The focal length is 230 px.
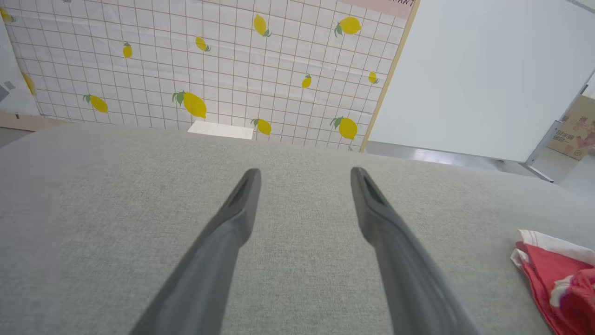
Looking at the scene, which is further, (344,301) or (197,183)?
(197,183)

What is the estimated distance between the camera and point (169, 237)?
19.3cm

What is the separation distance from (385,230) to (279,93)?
31.27 inches

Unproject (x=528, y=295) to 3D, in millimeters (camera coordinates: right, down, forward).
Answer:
(228, 135, 206)

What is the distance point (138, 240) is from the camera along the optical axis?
18.6cm

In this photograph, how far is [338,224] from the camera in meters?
0.240

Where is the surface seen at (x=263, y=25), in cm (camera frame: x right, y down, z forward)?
(-10.1, -41.3, 69.8)

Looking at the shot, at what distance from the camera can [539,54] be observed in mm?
984

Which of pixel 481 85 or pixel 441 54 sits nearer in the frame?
pixel 441 54

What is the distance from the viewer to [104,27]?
2.178ft

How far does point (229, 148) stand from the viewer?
0.339 meters

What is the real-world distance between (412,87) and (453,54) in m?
0.206

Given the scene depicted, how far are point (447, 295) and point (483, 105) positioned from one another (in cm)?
140.9

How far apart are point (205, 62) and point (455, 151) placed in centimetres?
131.8

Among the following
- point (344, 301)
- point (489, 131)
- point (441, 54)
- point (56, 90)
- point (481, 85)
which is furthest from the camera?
point (489, 131)

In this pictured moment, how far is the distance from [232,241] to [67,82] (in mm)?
1058

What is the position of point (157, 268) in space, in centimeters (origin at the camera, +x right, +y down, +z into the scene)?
(-10.6, 8.5, 16.9)

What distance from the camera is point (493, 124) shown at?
1.162 m

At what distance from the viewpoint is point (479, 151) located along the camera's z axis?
125.6 cm

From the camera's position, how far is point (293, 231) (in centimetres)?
22.2

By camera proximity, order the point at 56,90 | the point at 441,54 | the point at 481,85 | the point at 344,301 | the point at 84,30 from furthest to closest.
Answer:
the point at 481,85 → the point at 441,54 → the point at 56,90 → the point at 84,30 → the point at 344,301

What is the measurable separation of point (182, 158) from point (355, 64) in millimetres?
685

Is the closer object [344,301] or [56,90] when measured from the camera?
[344,301]
